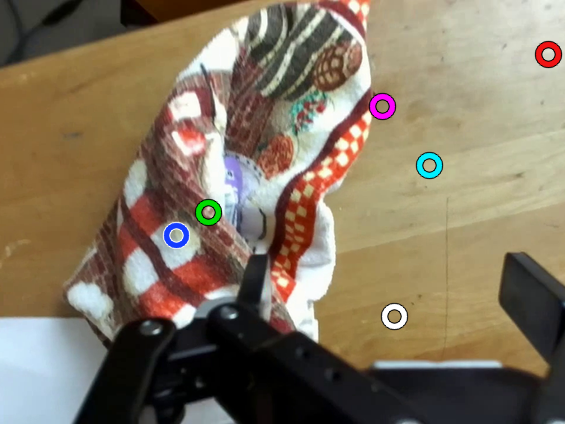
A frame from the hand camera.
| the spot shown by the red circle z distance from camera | 28.9 cm |
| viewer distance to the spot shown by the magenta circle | 30.2 cm |
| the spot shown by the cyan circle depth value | 30.0 cm |
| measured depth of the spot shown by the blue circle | 25.9 cm |
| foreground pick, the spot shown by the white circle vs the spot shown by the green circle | the spot shown by the green circle |
